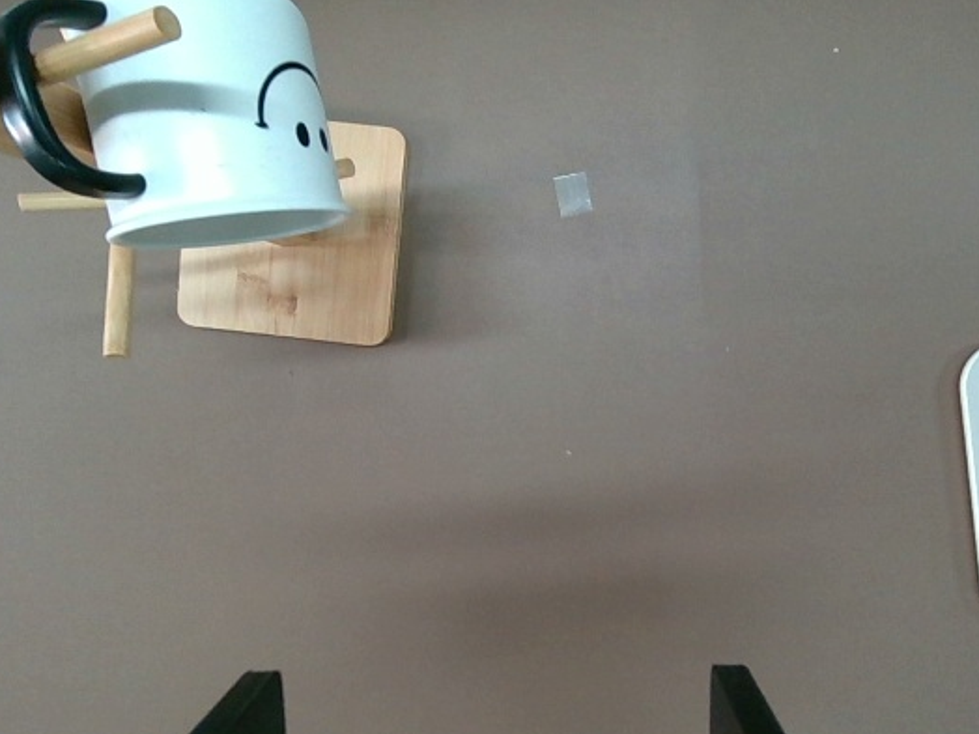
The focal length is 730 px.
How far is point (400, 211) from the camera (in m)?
0.533
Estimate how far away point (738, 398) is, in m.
0.546
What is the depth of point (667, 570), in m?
0.557
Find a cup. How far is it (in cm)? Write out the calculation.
Pixel: (208, 124)
Edges: (19, 146), (316, 79)
Size in the image = √((316 − 19)² + (146 − 79)²) = 304 px
True size ≈ 10.8 cm
Distance from the camera = focal length × true size ÷ size in the image = 730 × 10.8 ÷ 304 = 25.9 cm
